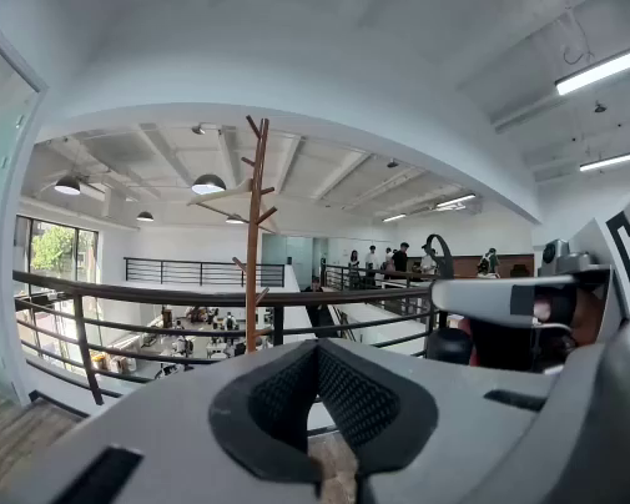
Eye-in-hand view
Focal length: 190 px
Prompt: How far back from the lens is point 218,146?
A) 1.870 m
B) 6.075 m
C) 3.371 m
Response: C) 3.371 m

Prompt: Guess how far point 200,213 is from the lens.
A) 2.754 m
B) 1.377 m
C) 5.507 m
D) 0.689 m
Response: C) 5.507 m

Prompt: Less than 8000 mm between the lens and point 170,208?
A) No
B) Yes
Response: B) Yes

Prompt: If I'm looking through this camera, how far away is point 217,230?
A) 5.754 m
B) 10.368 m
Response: A) 5.754 m

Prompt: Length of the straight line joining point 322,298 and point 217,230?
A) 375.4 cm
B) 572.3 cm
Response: B) 572.3 cm

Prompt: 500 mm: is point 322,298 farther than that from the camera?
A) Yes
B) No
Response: A) Yes

